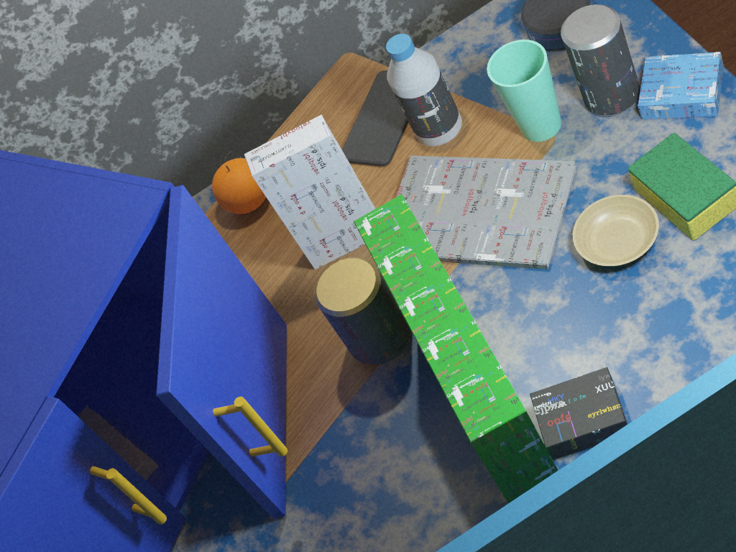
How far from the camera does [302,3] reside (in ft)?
6.807

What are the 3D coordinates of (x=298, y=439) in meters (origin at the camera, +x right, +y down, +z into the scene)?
(-0.075, 0.177, 1.522)

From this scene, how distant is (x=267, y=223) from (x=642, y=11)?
520 mm

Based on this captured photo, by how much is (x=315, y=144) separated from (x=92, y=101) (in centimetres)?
63.3

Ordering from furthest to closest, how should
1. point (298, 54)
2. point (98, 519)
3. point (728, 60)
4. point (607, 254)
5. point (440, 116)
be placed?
1. point (728, 60)
2. point (298, 54)
3. point (440, 116)
4. point (607, 254)
5. point (98, 519)

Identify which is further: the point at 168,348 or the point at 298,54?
the point at 298,54

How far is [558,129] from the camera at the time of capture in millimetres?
1634

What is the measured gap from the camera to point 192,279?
137.3 cm

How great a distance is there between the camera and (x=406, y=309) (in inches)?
51.59

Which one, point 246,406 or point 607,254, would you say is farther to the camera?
point 607,254

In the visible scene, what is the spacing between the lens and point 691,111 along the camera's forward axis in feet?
5.151

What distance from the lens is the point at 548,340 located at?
1483mm

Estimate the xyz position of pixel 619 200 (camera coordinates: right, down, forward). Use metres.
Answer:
(0.274, -0.082, 1.531)

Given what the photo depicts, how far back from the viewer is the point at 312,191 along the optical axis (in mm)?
1549

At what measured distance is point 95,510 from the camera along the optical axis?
1.379m

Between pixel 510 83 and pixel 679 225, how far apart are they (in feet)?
0.876

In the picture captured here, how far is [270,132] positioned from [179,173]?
15.7 cm

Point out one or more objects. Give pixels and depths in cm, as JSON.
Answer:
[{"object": "cup", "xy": [530, 95], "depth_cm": 156.0}, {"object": "box", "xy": [578, 412], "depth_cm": 139.0}]
